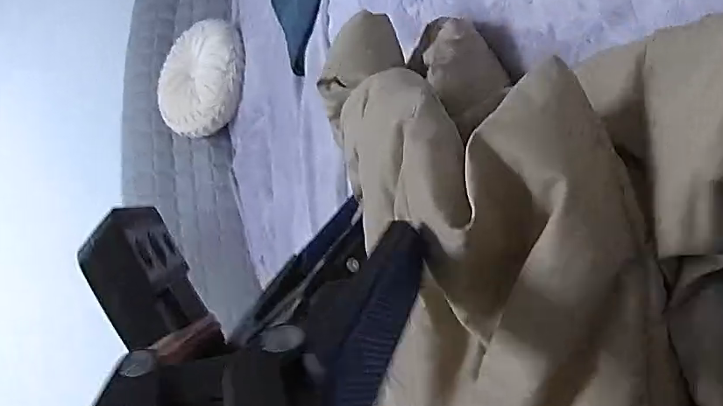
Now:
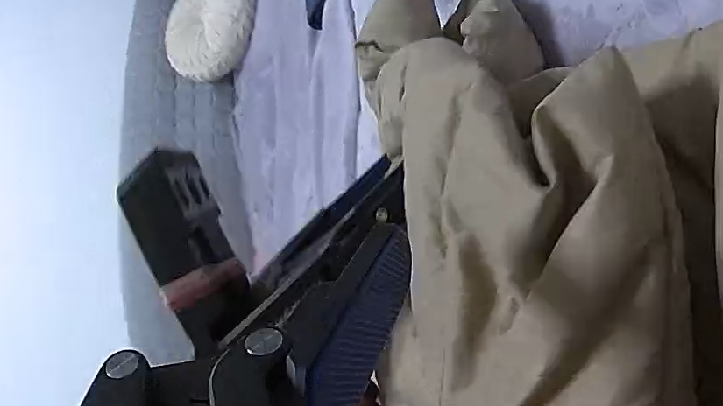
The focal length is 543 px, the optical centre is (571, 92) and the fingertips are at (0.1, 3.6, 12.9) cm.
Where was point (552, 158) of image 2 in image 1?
[479, 188]
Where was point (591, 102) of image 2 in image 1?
[536, 122]
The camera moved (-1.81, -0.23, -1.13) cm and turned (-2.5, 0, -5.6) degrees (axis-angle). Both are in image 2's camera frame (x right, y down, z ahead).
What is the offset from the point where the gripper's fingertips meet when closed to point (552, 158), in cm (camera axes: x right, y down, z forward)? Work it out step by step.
In image 1: (479, 188)
Lens distortion: small
With the camera's turn undone = (479, 188) rotated by (2.5, 0, 5.6) degrees = (472, 154)
Disparity in x = 472 - 552 = -80 px
Pixels from centre = 472 - 571 = -99 px
Depth = (focal length * move right - pixels from centre * move ahead) / disparity = (543 * (-1.81) - (-99) * (-1.13)) / (-80) = (-982.83 - 111.87) / (-80) = -1094.7 / (-80) = 13.7 cm
Right of the camera = (x - centre x) * depth / focal length = (552 - 571) * 13.7 / 543 = -0.5 cm
Down from the camera = (y - centre y) * depth / focal length = (158 - 92) * 13.7 / 543 = 1.7 cm
From the fingertips = (right, down, depth) - fingertips = (-0.5, 1.7, 13.7) - (0.1, 3.6, 12.9) = (-0.6, -1.9, 0.8) cm
Between the fingers? maybe
